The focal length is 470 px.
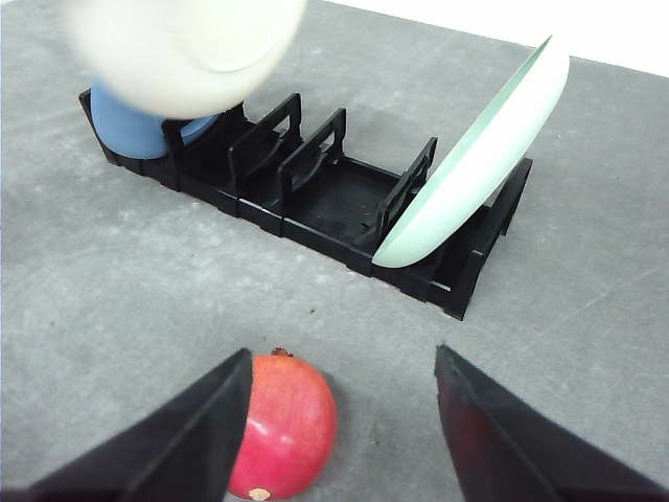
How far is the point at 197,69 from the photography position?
0.967 ft

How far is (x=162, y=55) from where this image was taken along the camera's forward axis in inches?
10.97

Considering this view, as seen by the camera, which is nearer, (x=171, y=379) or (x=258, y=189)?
(x=171, y=379)

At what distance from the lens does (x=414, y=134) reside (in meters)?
0.531

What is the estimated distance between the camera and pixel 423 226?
27.7 cm

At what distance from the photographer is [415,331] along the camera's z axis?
0.365 metres

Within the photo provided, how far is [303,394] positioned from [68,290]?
245 millimetres

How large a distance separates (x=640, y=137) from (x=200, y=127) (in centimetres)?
47.3

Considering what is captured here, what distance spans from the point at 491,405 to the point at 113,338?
0.338 meters

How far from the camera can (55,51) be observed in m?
0.654

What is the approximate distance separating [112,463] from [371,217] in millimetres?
376

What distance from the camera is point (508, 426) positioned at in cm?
8.5

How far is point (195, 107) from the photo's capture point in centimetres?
32.3

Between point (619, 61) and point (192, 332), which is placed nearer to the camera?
point (192, 332)

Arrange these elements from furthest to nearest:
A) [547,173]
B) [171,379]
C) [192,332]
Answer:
1. [547,173]
2. [192,332]
3. [171,379]

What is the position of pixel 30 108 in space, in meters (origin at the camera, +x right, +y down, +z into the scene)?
(-0.372, -0.169, 0.564)

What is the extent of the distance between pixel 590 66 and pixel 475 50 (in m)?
0.149

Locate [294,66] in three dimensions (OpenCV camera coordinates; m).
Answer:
(-0.065, -0.243, 0.628)

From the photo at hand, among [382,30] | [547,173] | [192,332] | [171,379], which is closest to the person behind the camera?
[171,379]

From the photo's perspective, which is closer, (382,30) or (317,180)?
(317,180)

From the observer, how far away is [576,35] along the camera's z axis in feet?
2.070

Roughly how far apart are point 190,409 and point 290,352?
0.875 feet

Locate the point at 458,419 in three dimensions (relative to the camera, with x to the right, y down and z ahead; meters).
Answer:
(0.025, 0.037, 0.104)
